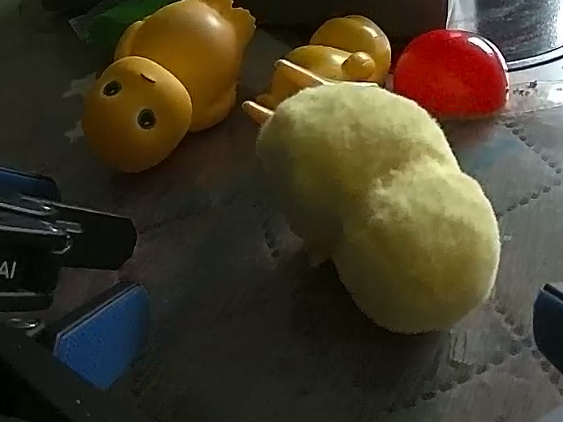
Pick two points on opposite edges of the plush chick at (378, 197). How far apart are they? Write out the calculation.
Physical span: about 8.0 cm
Edges: (304, 89), (461, 317)
Span in pixels = sqrt((461 - 304)^2 + (317 - 89)^2) = 277 px
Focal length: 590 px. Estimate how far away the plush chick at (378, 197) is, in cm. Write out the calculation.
Distance from the camera = focal length * physical span / span in pixels = 590 * 8.0 / 277 = 17.0 cm
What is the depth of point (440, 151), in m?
0.18
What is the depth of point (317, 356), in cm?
17.3
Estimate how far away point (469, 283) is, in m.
0.15
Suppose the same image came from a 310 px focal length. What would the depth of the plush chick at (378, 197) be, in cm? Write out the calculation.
Distance from the camera = focal length * physical span / span in pixels = 310 * 8.0 / 277 = 9.0 cm
